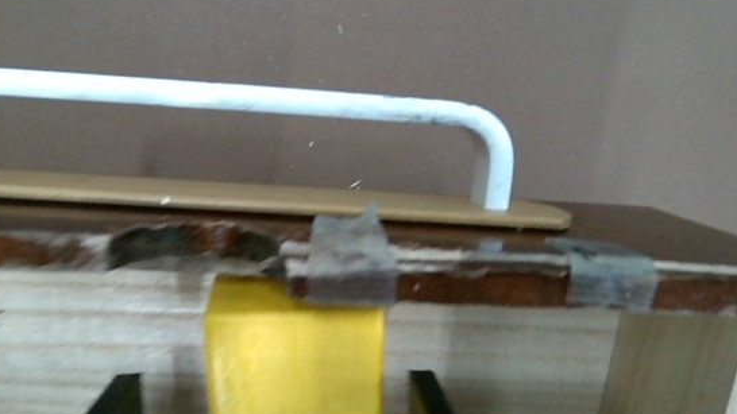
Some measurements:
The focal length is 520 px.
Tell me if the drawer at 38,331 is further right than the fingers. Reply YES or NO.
NO
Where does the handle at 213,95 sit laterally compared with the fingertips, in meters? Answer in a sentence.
The horizontal offset in the image from the tool tip to the handle at 213,95 is 0.016 meters left.
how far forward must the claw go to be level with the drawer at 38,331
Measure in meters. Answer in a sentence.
Measured along the approach axis, the fingertips are short of the drawer at 38,331 by 0.021 meters.
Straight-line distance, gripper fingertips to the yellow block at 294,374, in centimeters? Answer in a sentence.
The separation between the fingertips and the yellow block at 294,374 measures 3.6 centimeters.
